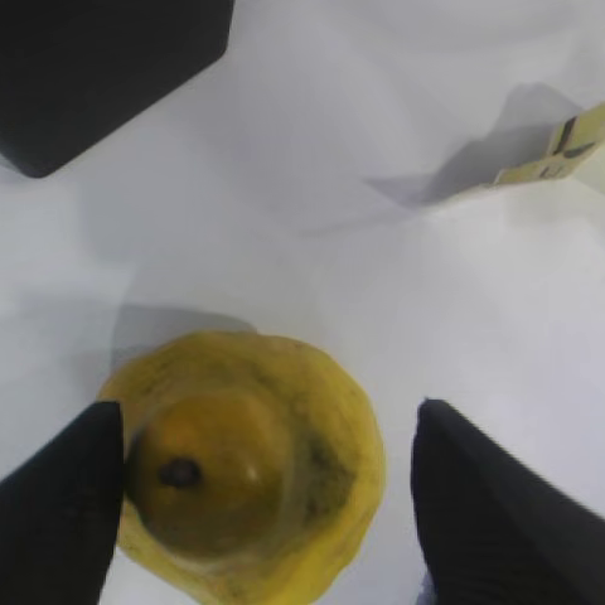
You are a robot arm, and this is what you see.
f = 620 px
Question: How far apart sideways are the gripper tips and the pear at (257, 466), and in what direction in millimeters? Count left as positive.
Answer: +2

